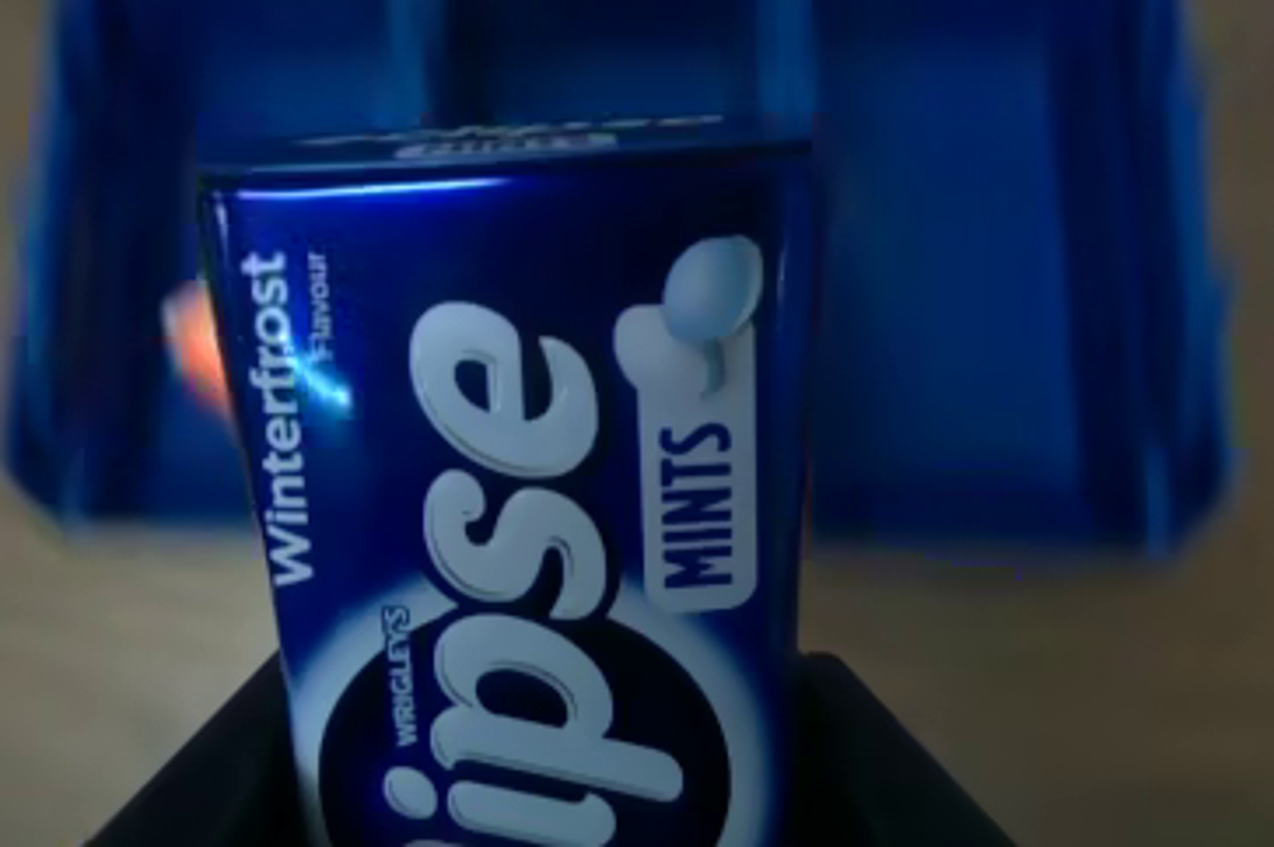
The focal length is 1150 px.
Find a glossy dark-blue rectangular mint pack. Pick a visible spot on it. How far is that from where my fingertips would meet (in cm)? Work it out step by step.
Where the fingertips would meet: at (585, 657), depth ≈ 9.9 cm
Glossy dark-blue rectangular mint pack: at (516, 505), depth ≈ 6.2 cm
Ahead = object depth - fingertip depth = 6.2 - 9.9 = -3.7 cm
Right of the fingertips ≈ -0.4 cm
Down from the fingertips ≈ -2.0 cm
Straight-line distance = sqrt(ahead^2 + right^2 + down^2) = sqrt((-3.7)^2 + (-0.4)^2 + (-2.0)^2) = 4.2 cm
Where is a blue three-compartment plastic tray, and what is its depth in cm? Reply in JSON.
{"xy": [1006, 190], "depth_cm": 34.9}
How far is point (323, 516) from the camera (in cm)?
6.3
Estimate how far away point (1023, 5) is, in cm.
32.4
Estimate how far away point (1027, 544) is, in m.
0.311
